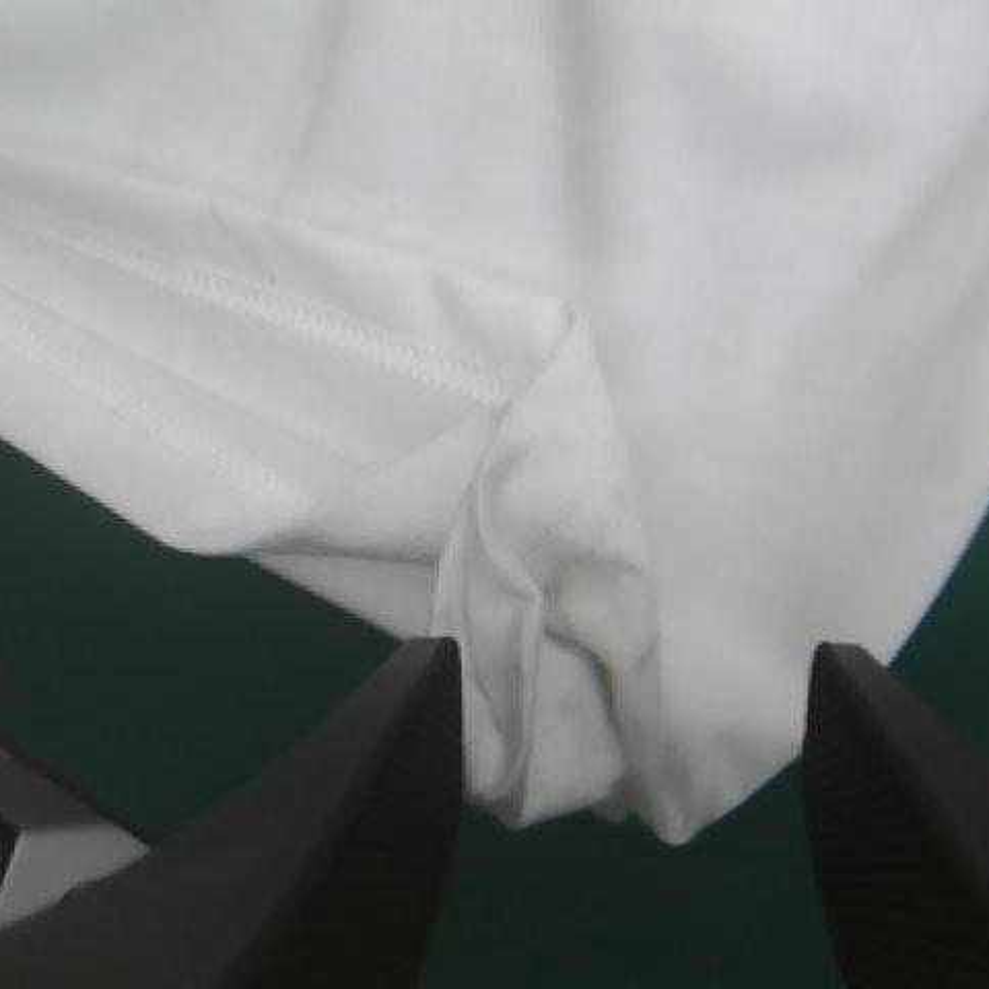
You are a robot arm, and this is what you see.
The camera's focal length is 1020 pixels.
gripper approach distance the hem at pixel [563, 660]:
1.3 inches
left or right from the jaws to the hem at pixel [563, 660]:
left
